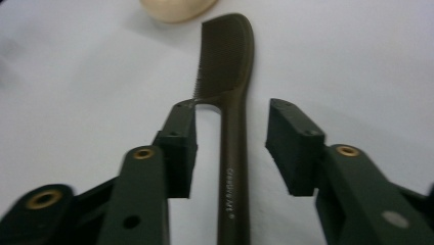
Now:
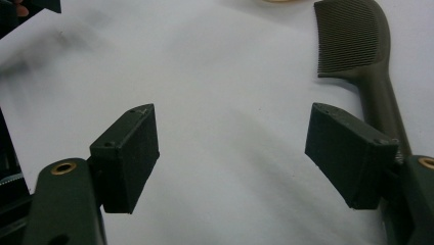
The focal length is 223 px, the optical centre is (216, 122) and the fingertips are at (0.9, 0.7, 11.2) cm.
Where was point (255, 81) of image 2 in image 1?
[144, 110]
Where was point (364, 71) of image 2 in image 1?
[226, 98]
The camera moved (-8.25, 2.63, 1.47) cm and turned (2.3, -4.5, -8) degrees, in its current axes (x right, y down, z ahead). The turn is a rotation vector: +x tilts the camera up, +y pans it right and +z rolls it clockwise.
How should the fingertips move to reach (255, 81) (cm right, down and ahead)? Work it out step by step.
In image 1: (144, 110)
Lens distortion: small
Without the rotation = (144, 110) rotated by (-2.3, 4.5, 8) degrees = (165, 111)
Shift in x = 165 − 255 = -90 px
Pixels from centre = 165 − 216 = -51 px
Depth = (focal length × move right − pixels from centre × move ahead) ÷ shift = (223 × (-8.25) − (-51) × 1.47) ÷ (-90) = (-1839.75 − (-74.97)) ÷ (-90) = -1764.78 ÷ (-90) = 19.6 cm
Right of the camera = (x − centre x) × depth ÷ focal length = (255 − 216) × 19.6 ÷ 223 = 3.4 cm
Down from the camera = (y − centre y) × depth ÷ focal length = (81 − 122) × 19.6 ÷ 223 = -3.6 cm
From the fingertips = (right, down, depth) − fingertips = (3.4, -3.6, 19.6) − (0.9, 0.7, 11.2) = (2.5, -4.3, 8.4) cm
If I closed now, would that point be between the fingertips? no
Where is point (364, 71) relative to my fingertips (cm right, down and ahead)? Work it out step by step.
In image 1: (226, 98)
Lens distortion: small
Without the rotation = (226, 98) rotated by (-2.3, 4.5, 8) degrees = (246, 110)
Shift in x = 246 − 364 = -118 px
Pixels from centre = 246 − 216 = 30 px
Depth = (focal length × move right − pixels from centre × move ahead) ÷ shift = (223 × (-8.25) − 30 × 1.47) ÷ (-118) = (-1839.75 − 44.1) ÷ (-118) = -1883.85 ÷ (-118) = 16.0 cm
Right of the camera ≈ 10.8 cm
Down from the camera ≈ -3.6 cm
From the fingertips = (right, down, depth) − fingertips = (10.8, -3.6, 16.0) − (0.9, 0.7, 11.2) = (9.9, -4.3, 4.8) cm
If I closed now, would that point be between the fingertips? no
